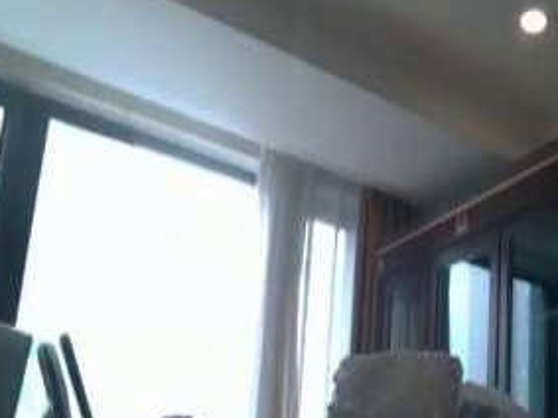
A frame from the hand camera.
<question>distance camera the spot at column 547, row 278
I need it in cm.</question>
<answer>About 240 cm.</answer>
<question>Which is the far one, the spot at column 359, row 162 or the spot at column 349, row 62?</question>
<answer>The spot at column 359, row 162.</answer>
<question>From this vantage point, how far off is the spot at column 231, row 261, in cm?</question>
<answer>About 370 cm.</answer>
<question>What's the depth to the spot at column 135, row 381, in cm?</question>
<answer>About 339 cm.</answer>
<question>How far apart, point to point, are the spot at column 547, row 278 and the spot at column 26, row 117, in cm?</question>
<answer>About 259 cm.</answer>
